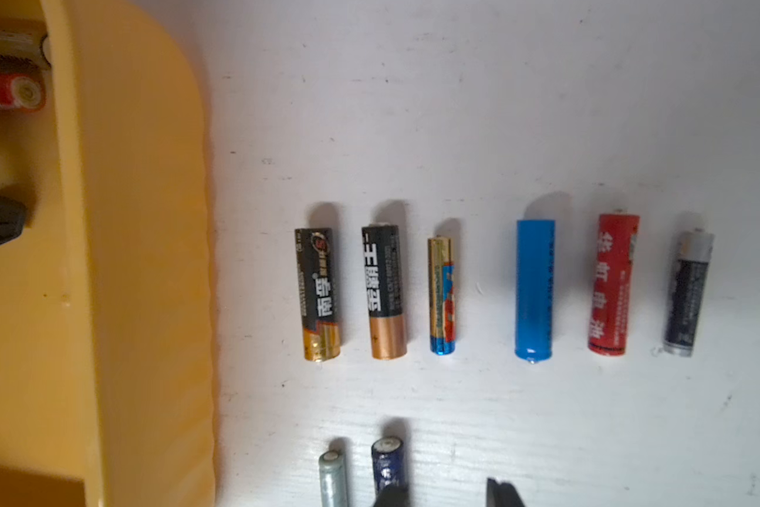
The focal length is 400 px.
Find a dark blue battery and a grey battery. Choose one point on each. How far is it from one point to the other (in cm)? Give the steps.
Dark blue battery: pixel (533, 231), depth ≈ 13.9 cm
Grey battery: pixel (693, 258), depth ≈ 13.8 cm
Offset across the image ≈ 5.6 cm
Depth offset = 13.9 - 13.8 = 0.1 cm
Straight-line distance = √(offset across the image² + depth offset²) = √(5.6² + 0.1²) = 5.6 cm
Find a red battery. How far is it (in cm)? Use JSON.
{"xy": [619, 226], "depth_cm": 13.5}
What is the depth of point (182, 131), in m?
0.141
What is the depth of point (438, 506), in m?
0.168
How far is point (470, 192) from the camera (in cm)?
15.1
